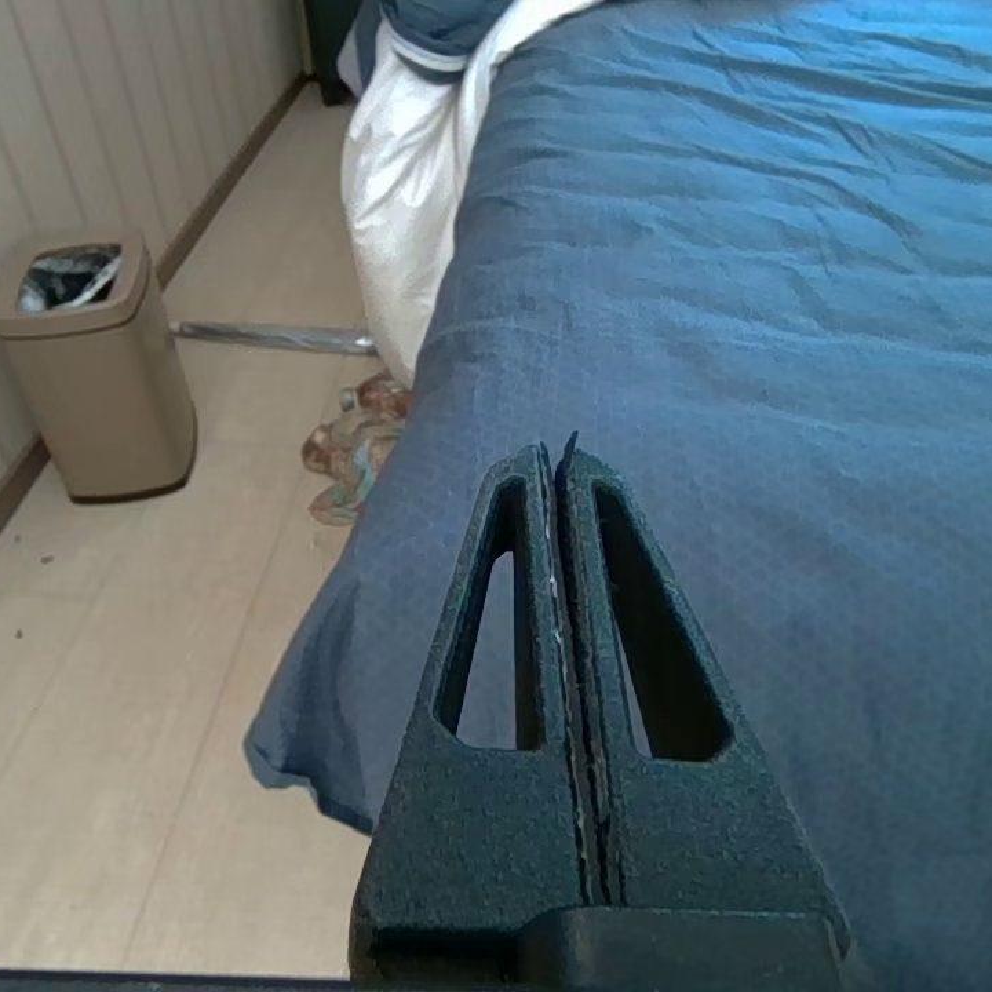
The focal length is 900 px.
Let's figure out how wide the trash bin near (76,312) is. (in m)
0.175 m.
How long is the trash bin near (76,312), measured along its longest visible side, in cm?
32.7 cm.
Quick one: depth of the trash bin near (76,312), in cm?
96.6 cm.
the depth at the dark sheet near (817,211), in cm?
52.1 cm.
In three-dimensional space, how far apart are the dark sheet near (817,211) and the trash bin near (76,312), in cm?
77.1 cm.
